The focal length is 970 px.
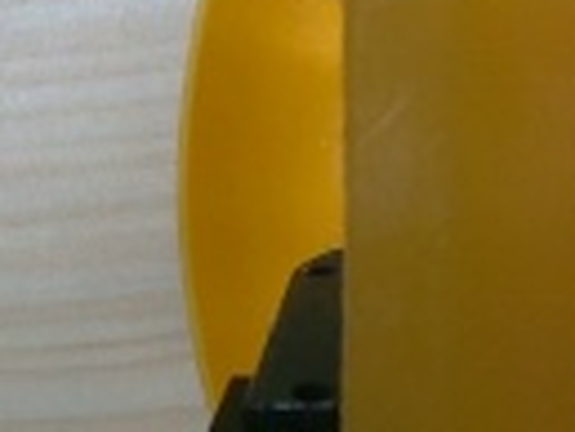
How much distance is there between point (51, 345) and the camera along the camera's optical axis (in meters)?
0.201

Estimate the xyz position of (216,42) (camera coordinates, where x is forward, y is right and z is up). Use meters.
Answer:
(0.138, -0.009, 0.024)

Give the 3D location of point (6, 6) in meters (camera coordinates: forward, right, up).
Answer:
(0.195, -0.052, 0.039)

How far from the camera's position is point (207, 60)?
0.453ft

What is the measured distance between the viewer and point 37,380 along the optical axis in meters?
0.202

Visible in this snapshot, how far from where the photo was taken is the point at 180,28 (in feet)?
0.630

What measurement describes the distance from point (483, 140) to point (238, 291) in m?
0.083

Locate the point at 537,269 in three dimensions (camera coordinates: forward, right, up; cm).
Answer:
(6.0, 1.6, -0.3)

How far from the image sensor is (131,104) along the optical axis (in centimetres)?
19.4

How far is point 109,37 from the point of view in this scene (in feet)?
0.635

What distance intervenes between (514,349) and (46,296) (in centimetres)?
15.2

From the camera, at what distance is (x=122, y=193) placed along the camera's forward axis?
0.197 m

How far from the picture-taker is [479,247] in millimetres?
61

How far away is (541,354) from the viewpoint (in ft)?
0.199

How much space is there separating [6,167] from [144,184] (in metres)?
0.026
